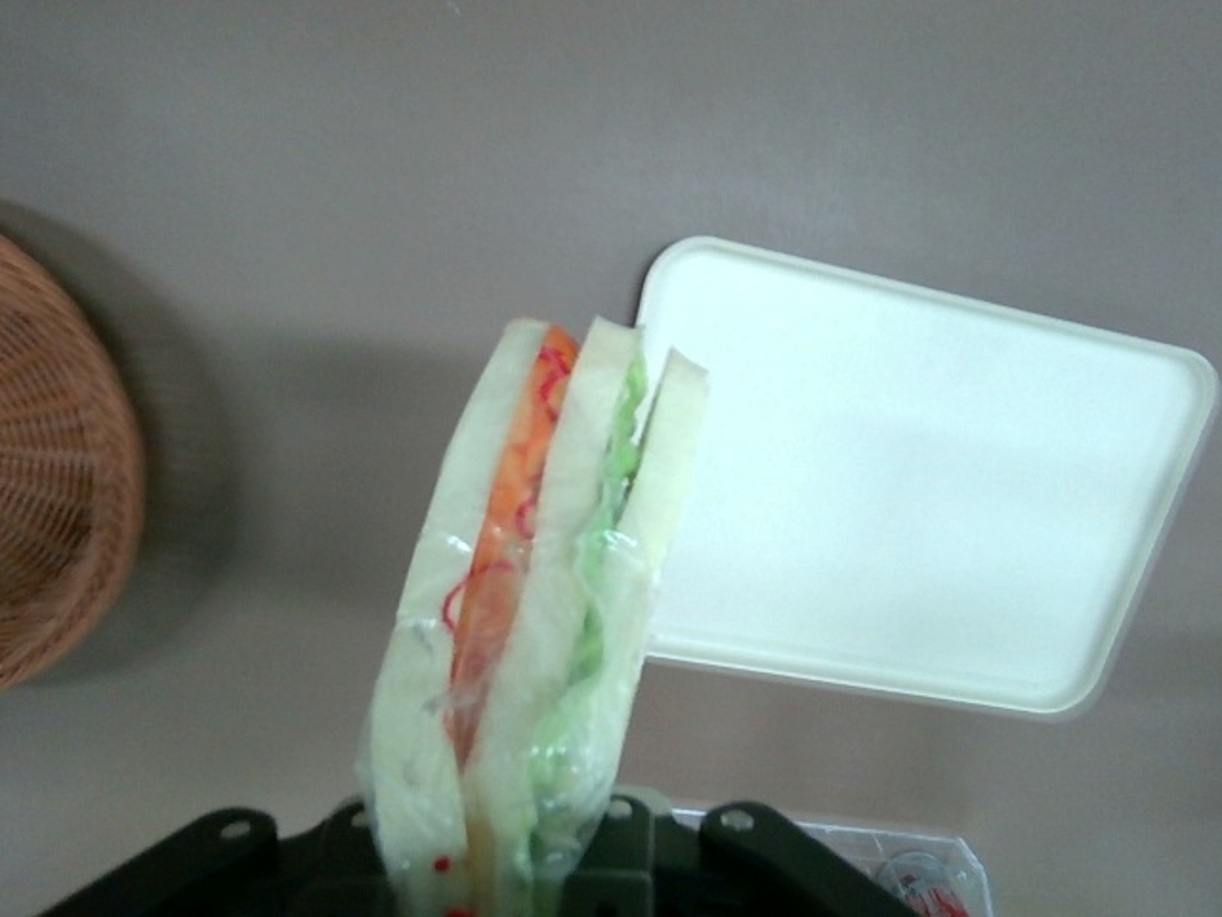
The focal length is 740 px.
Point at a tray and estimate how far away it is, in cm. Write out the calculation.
Pixel: (917, 488)
Endpoints: (850, 687), (942, 293)
Apparent size = √((942 − 850)² + (687 − 293)²) = 405 px
Real size ≈ 26.6 cm
Depth = focal length × real size ÷ apparent size = 740 × 26.6 ÷ 405 = 48.6 cm
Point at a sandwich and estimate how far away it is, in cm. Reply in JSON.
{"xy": [539, 631], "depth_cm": 12.9}
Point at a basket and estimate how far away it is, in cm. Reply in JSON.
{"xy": [54, 501], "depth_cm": 42.2}
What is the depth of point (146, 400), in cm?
42.7
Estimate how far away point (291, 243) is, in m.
0.41
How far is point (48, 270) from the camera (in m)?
0.41
